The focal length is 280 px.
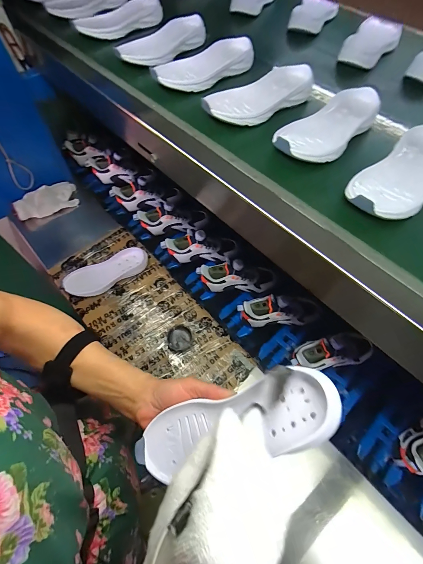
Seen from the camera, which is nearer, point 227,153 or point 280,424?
point 280,424

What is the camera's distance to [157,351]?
655mm

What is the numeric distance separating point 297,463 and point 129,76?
3.988 ft

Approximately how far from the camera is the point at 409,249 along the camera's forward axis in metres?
0.38

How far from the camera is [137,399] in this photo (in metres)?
0.34

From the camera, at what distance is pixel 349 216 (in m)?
0.39

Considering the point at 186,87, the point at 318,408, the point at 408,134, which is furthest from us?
the point at 186,87

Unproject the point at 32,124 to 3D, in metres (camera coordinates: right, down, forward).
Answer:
(-0.527, -0.464, 0.830)

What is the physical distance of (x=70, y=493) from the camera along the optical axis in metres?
0.22

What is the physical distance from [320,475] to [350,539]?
347mm

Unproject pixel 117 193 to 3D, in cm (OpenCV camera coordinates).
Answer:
(-28.2, -26.7, 84.9)

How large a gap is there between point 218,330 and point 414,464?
449mm

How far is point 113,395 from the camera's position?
34.8cm

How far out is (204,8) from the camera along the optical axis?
823 mm

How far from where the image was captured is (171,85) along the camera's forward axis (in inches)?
19.52

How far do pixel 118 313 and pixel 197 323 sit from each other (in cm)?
20.1

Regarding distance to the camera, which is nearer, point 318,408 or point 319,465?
point 318,408

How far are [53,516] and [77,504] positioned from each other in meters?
0.03

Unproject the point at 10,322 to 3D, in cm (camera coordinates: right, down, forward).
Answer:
(-24.2, 4.8, 33.9)

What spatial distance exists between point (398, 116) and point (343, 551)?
1403 millimetres

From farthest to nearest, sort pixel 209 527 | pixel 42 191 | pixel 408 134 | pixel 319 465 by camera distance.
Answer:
pixel 319 465 → pixel 42 191 → pixel 408 134 → pixel 209 527

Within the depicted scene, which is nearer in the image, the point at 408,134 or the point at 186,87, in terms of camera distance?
the point at 408,134

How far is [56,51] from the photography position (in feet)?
2.01
